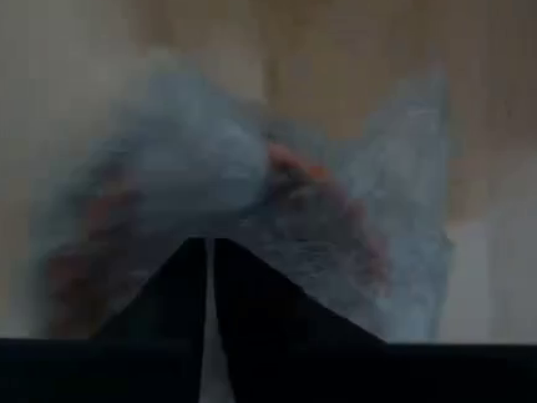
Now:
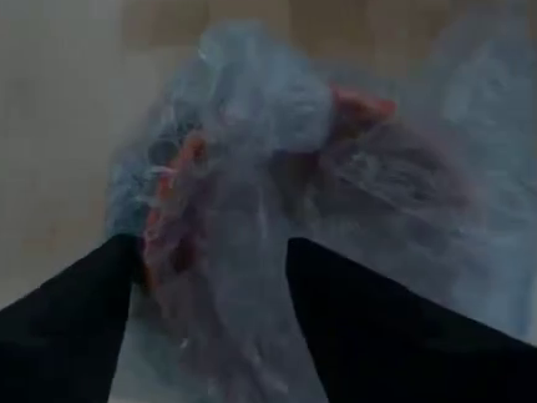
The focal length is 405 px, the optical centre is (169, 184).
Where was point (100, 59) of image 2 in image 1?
[92, 94]
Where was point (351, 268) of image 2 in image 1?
on the gripper
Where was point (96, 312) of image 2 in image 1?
on the gripper
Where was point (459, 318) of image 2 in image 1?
on the gripper
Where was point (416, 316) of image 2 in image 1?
on the gripper
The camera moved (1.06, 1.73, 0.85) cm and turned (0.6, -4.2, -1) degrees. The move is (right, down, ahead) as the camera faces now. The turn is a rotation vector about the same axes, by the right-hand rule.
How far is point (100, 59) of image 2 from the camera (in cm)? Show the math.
Match in image 1: (92, 94)
Lens distortion: small
With the camera's turn undone = (92, 94) rotated by (-0.6, 4.2, 1) degrees = (124, 98)
Disparity in y = 98 - 59 = 39 px
Pixels from centre = 98 - 184 = -86 px
Depth = (focal length * move down - pixels from centre * move ahead) / disparity = (405 * 1.73 - (-86) * 0.85) / 39 = (700.65 - (-73.1)) / 39 = 773.75 / 39 = 19.8 cm
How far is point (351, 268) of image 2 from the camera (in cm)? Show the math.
Match in image 1: it moves with the camera, so can't triangulate
Depth by eye: about 8.3 cm
